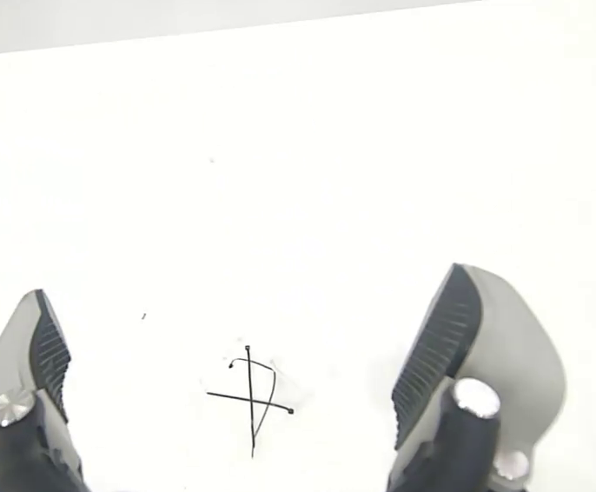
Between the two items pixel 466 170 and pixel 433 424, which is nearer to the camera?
pixel 433 424

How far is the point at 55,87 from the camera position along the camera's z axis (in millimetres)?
564

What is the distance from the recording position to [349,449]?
14.03 inches

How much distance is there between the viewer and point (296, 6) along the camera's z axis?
1.346 metres

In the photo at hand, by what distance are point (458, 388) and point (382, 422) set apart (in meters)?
0.308

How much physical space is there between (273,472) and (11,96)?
686 millimetres

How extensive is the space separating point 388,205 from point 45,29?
197.2cm

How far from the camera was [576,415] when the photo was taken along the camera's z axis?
33.3 centimetres

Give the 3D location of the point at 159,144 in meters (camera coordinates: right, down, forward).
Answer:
(-0.185, -0.132, 0.492)

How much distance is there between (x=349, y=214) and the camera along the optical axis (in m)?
0.413

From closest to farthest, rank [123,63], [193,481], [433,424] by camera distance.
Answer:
1. [433,424]
2. [193,481]
3. [123,63]

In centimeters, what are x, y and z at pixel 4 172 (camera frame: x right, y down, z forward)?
(-46.4, -11.6, 54.8)

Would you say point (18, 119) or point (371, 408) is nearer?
point (371, 408)

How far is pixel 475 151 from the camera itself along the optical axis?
402 mm

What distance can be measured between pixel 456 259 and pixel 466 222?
3.5 centimetres

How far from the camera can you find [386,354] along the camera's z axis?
372 mm

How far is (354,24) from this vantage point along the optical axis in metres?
0.468
